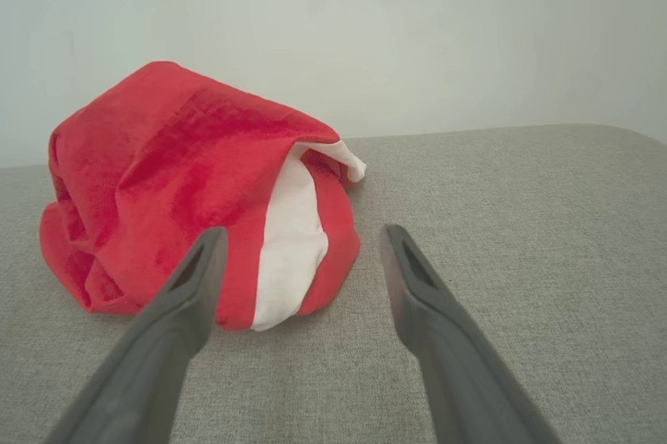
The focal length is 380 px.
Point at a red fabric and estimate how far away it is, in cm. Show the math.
Pixel: (168, 153)
Endpoints: (127, 312), (216, 81)
Apparent span = √((216 - 127)² + (312 - 81)²) = 248 px
Real span ≈ 14.2 cm
Distance = focal length · real span / apparent span = 380 · 14.2 / 248 = 21.8 cm
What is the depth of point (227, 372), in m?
0.196
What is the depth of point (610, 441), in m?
0.155
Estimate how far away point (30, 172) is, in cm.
45.8
